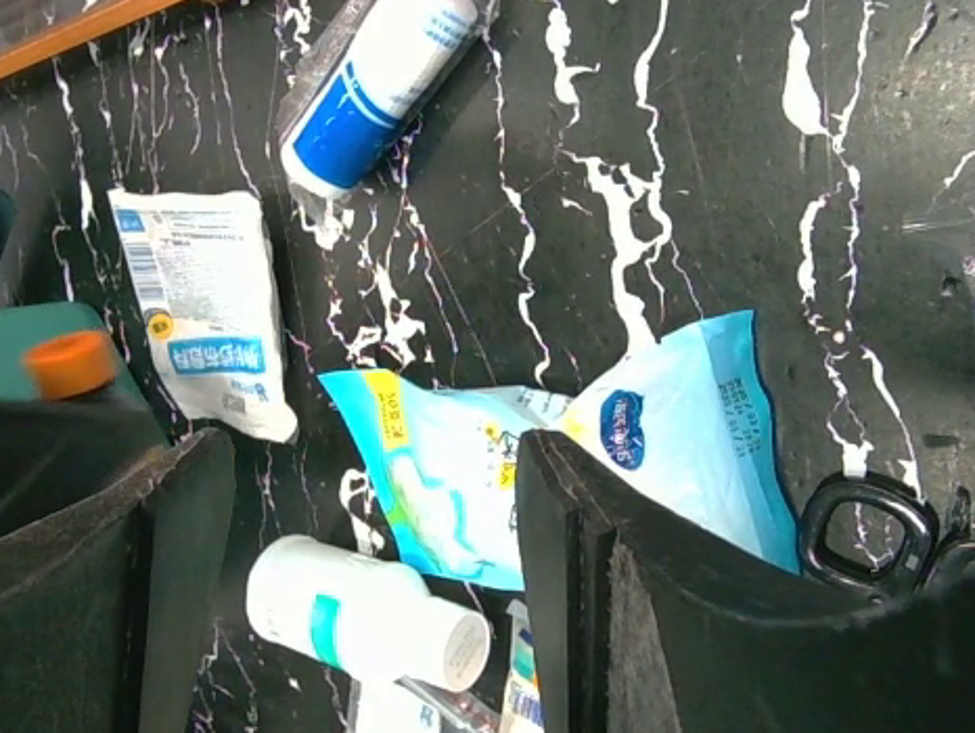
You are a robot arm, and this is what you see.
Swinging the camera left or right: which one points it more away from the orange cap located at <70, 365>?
right

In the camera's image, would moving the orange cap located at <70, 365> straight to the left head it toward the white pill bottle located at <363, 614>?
no

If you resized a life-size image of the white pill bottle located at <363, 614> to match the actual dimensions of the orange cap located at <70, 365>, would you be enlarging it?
no

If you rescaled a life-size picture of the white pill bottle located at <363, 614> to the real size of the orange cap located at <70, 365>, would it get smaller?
yes

